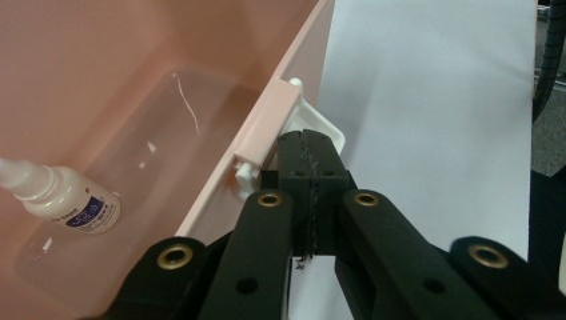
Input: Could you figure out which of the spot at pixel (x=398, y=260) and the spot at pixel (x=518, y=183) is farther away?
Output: The spot at pixel (x=518, y=183)
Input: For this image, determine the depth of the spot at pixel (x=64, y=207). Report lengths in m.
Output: 0.160m
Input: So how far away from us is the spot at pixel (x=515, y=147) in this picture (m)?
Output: 0.232m
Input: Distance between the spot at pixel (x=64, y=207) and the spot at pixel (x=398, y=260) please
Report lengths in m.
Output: 0.178m
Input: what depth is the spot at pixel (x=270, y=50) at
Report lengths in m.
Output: 0.218m
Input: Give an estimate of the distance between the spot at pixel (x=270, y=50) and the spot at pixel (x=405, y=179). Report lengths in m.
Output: 0.142m
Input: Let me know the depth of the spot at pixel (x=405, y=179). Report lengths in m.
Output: 0.220m
